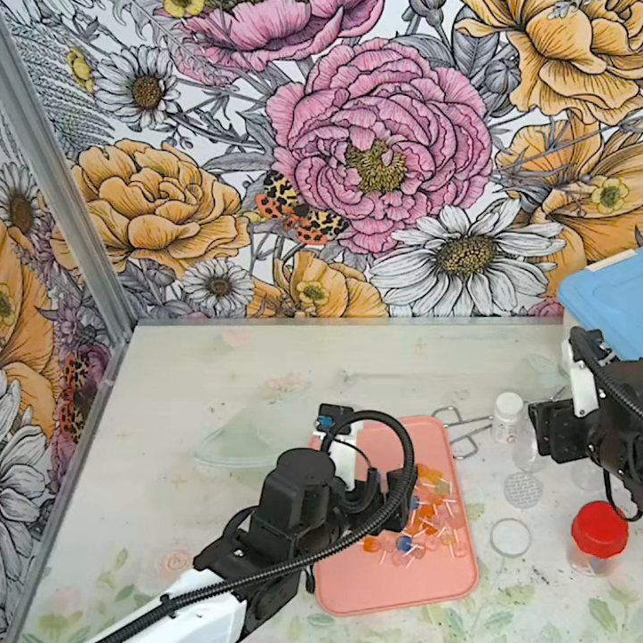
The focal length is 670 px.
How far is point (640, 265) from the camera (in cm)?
107.9
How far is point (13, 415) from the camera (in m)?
0.946
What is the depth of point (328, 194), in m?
1.085
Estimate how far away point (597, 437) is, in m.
0.727
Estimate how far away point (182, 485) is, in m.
1.022
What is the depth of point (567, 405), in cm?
76.4
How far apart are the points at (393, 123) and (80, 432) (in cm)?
72.0
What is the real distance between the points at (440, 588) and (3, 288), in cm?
72.2
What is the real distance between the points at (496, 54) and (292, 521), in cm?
68.3
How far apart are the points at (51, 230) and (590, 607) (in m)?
0.973
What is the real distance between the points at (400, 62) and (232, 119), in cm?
26.0
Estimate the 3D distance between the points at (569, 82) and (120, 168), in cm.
68.2
